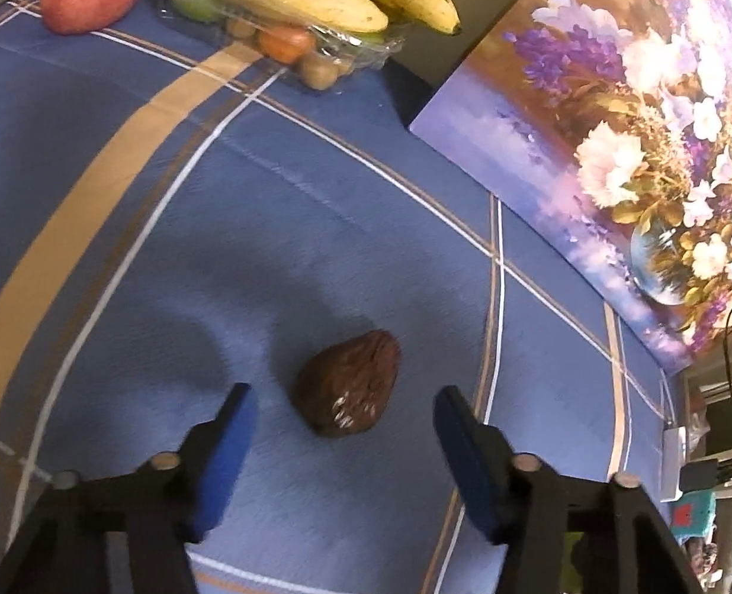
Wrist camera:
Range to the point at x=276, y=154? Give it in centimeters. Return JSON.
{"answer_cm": 17.7}
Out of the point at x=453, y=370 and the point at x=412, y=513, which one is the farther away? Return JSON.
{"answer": "point at x=453, y=370"}
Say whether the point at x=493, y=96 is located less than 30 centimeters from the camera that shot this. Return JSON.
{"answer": true}
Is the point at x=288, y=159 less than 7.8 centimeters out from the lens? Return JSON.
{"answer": false}
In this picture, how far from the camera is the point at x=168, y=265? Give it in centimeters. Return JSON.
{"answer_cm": 13.1}
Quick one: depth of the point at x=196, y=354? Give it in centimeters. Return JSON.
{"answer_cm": 12.7}
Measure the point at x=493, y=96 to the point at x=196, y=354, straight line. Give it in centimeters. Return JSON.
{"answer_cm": 24.3}
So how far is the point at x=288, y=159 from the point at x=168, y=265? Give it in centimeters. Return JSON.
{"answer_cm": 8.7}
